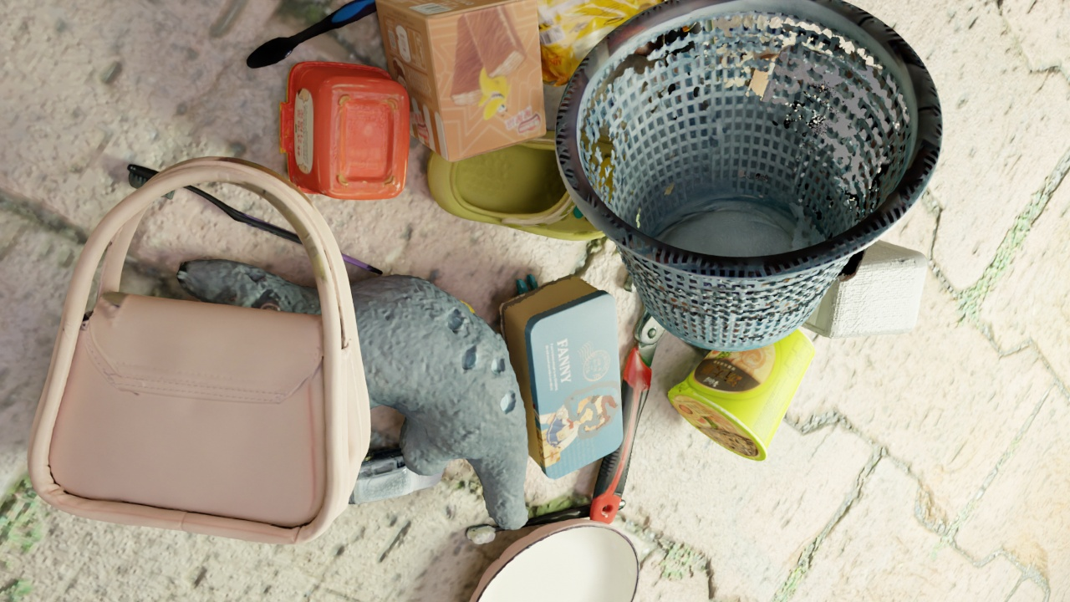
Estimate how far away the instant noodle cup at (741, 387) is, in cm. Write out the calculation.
Endpoints: (799, 330), (740, 456)
True span ≈ 13.9 cm
Span in pixels = √((799 − 740)² + (456 − 330)²) = 139 px
Focal length ≈ 770 px
Depth = focal length × true span ÷ span in pixels = 770 × 13.9 ÷ 139 = 77.0 cm
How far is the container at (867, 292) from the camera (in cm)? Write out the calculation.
Endpoints: (803, 325), (915, 324)
True span ≈ 11.8 cm
Span in pixels = √((915 − 803)² + (325 − 324)²) = 112 px
Depth = focal length × true span ÷ span in pixels = 770 × 11.8 ÷ 112 = 81.1 cm
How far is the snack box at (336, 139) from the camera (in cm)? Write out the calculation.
Endpoints: (342, 62), (342, 199)
True span ≈ 9.3 cm
Span in pixels = 199 − 62 = 137 px
Depth = focal length × true span ÷ span in pixels = 770 × 9.3 ÷ 137 = 52.3 cm
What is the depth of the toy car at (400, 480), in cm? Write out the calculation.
Endpoints: (352, 491), (441, 476)
True span ≈ 7.6 cm
Span in pixels = √((441 − 352)² + (491 − 476)²) = 90 px
Depth = focal length × true span ÷ span in pixels = 770 × 7.6 ÷ 90 = 65.0 cm
